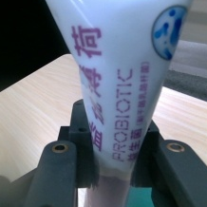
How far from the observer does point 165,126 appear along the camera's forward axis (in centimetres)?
39.1

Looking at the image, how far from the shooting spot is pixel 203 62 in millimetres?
1547

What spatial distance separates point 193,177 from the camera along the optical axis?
0.061 m

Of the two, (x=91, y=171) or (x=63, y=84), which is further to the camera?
(x=63, y=84)

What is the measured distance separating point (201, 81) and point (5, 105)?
1.407 m

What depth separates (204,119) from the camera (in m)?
0.391

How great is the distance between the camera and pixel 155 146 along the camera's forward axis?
0.080 m

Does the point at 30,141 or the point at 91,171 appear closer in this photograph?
the point at 91,171

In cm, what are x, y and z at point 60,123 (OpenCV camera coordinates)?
(-9.3, 4.2, 43.6)

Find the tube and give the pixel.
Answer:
[123,79]

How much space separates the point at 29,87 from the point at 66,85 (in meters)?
0.112

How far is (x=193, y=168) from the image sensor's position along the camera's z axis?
0.211 feet

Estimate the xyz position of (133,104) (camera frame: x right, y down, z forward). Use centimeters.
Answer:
(0.8, 0.0, 5.5)

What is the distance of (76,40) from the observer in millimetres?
47

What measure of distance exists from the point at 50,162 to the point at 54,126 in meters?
0.378

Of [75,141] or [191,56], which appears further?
[191,56]

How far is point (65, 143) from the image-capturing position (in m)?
0.074

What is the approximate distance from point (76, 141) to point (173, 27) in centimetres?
5.2
